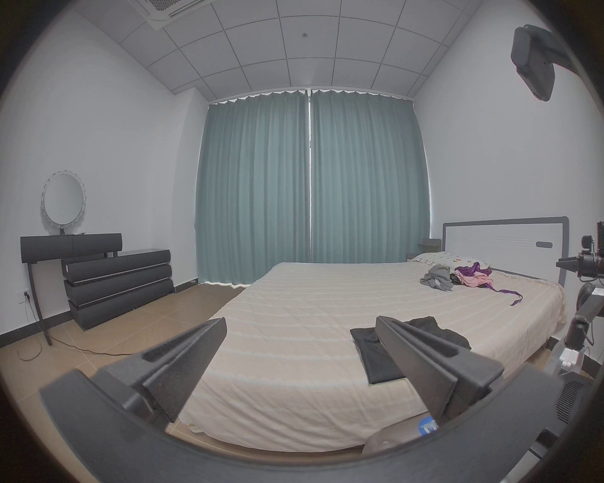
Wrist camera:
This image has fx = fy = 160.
1. How far is the spot at pixel <324, 232> from where the picture was taken? Measure in m.
1.99m from the camera.
2. How far is the spot at pixel <378, 113> from where the picture was taken? Measure in m.
1.83m from the camera.
3. How far is the spot at pixel <370, 162> from where the picture was taken? Measure in m.
1.89m from the camera.
4. How far is the spot at pixel <223, 154> from where the picture was taken? Measure in m.
2.02m from the camera.
5. How far is the spot at pixel <354, 365> from where the picture was taken? Measure in m.
0.32m from the camera.
6. How far is the spot at pixel <407, 184> from where the picture was taken? Measure in m.
1.88m from the camera.
